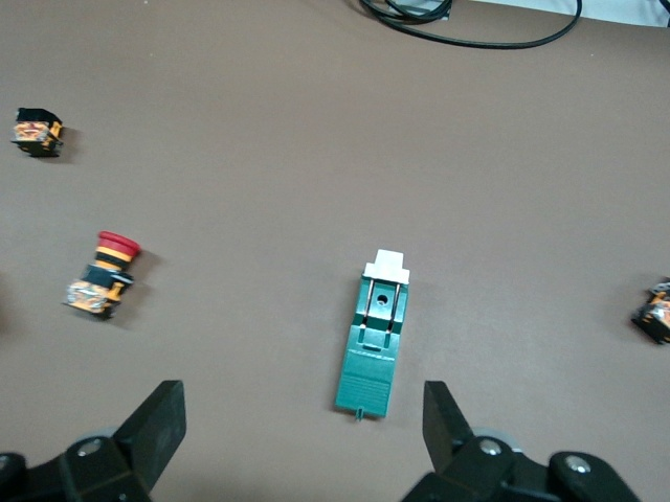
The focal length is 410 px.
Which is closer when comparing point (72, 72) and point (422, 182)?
point (422, 182)

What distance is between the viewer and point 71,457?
100 millimetres

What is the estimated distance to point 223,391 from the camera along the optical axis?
356 millimetres

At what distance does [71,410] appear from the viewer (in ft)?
1.154

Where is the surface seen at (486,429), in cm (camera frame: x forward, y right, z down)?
(34.3, 12.6, 14.8)

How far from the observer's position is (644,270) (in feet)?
1.287

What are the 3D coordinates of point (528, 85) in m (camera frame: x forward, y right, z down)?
(0.471, 0.222, -0.199)

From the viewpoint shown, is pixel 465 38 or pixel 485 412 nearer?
pixel 485 412

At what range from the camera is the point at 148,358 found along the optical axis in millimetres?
366

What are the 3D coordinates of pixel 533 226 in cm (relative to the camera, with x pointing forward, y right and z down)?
(40.9, 19.8, -2.9)

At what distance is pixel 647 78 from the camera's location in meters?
0.472

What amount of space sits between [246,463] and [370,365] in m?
0.132

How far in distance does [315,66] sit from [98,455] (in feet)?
1.548

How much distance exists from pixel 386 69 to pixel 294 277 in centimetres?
27.6

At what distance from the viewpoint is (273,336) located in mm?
373

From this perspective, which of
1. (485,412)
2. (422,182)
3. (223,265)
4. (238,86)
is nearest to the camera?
(485,412)

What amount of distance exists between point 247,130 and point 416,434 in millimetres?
354

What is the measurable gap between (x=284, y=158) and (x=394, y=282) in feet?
0.628

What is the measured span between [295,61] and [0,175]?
1.145 ft

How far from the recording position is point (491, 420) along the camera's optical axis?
347mm

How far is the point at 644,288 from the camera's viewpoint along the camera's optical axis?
0.386m

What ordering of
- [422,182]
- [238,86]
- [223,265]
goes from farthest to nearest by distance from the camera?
1. [238,86]
2. [422,182]
3. [223,265]
